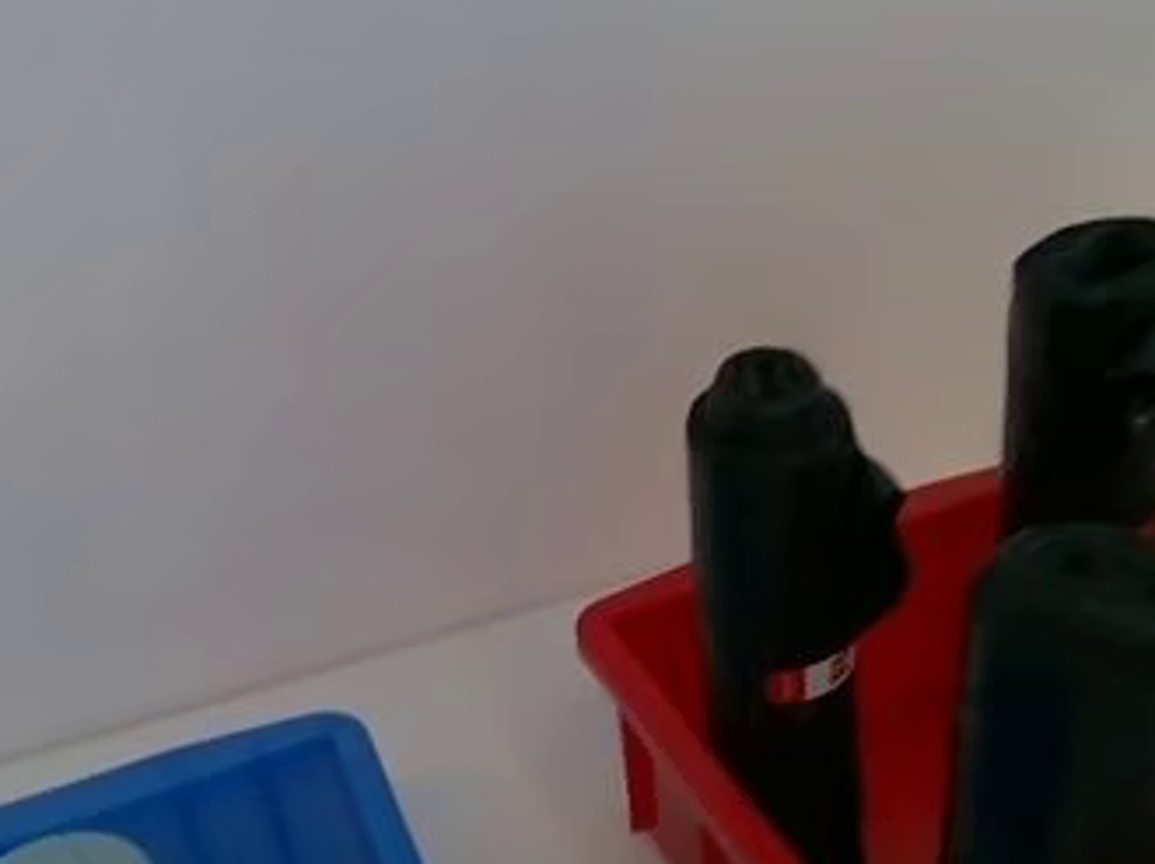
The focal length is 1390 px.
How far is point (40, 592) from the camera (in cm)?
45.5
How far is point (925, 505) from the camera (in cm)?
41.8
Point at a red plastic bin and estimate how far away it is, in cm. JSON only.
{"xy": [663, 743], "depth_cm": 34.8}
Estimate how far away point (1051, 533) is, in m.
0.235
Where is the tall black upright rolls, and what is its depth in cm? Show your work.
Location: (785, 519)
Endpoints: (702, 632), (883, 617)
Span in pixels = √((883 - 702)² + (632 - 617)²) = 182 px
Physical span ≈ 4.2 cm
Distance from the camera = focal length · physical span / span in pixels = 1390 · 4.2 / 182 = 32.1 cm
